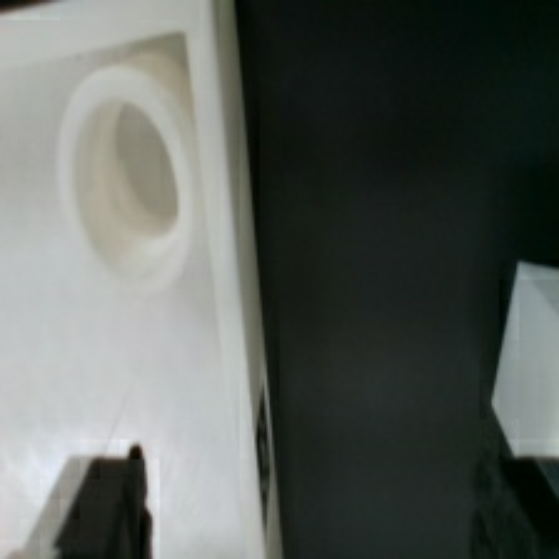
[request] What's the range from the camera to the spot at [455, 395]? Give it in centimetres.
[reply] Somewhere near 13.6 centimetres.
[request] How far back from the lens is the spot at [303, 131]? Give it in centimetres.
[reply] Close to 12.0 centimetres.
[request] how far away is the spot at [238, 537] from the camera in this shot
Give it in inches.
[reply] About 6.0 inches.
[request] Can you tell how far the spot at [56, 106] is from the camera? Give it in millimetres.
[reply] Its depth is about 119 millimetres.
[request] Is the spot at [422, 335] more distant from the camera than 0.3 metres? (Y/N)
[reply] N
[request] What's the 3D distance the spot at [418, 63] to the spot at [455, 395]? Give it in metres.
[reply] The distance is about 0.065 metres.
